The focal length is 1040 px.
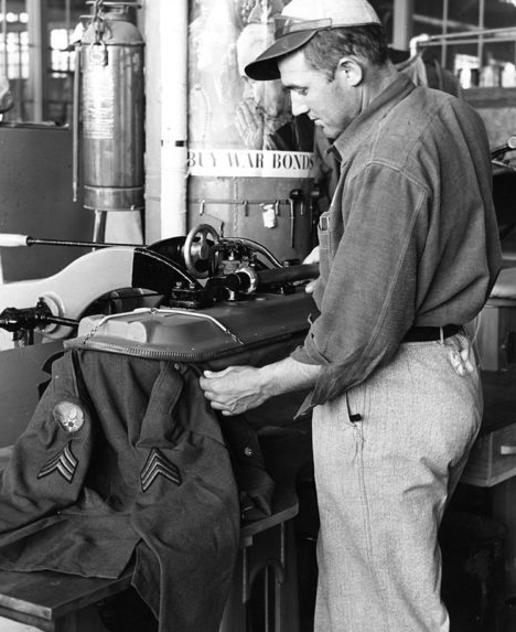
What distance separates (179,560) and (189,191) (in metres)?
2.00

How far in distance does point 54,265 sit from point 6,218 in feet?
0.92

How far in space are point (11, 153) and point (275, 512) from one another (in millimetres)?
2265

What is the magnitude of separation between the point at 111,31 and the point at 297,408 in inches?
60.2

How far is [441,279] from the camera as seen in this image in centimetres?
200

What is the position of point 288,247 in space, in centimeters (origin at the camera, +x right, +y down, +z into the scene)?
(11, -25, 384)

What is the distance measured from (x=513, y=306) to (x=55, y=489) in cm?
222

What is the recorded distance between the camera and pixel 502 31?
9.55 metres

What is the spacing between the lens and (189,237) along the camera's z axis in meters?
2.51

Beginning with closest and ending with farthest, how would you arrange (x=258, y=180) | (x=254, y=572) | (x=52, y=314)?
(x=254, y=572), (x=52, y=314), (x=258, y=180)

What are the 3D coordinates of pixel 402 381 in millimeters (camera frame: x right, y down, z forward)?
(287, 129, 2071)

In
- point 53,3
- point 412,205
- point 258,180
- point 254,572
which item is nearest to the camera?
point 412,205

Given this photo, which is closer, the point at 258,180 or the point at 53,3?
the point at 258,180

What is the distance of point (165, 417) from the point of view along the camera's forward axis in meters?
2.10

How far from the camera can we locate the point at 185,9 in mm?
3572

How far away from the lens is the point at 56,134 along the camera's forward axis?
411 cm

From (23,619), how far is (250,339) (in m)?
0.85

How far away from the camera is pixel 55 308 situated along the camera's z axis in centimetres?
307

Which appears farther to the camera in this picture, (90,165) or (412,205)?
(90,165)

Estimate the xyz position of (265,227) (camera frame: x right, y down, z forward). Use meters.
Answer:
(0.03, -0.32, 3.75)

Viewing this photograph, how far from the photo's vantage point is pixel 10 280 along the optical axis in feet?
13.1

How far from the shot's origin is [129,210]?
3.82m

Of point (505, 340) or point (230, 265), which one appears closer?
point (230, 265)
